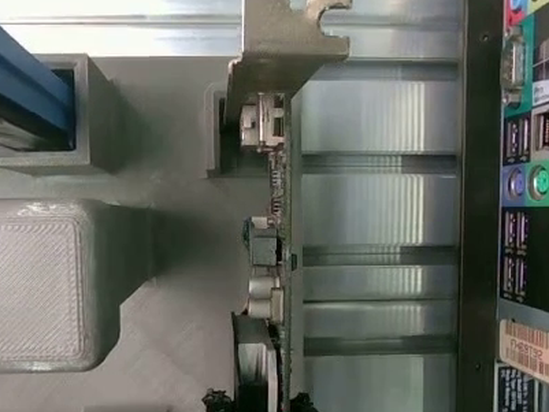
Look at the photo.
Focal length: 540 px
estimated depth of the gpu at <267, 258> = 0.147 metres
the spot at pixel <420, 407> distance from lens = 0.239 metres
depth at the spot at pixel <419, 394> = 0.239 metres
